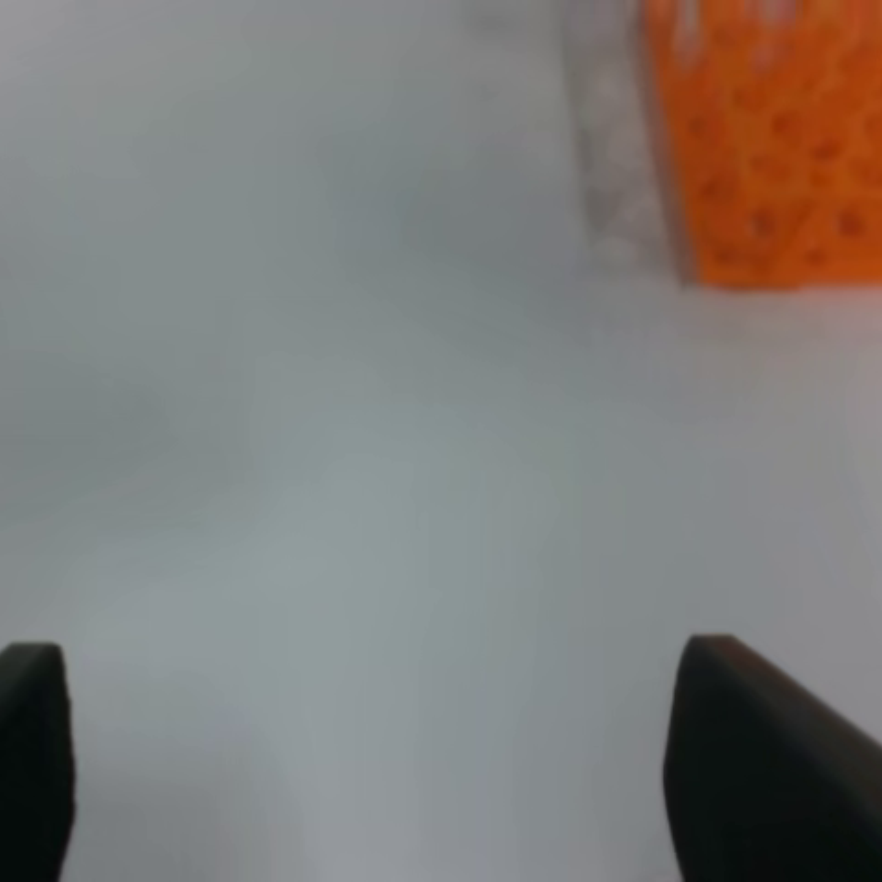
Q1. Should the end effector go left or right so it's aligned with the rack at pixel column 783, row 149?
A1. right

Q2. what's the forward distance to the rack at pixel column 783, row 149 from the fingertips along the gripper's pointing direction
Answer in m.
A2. 0.33

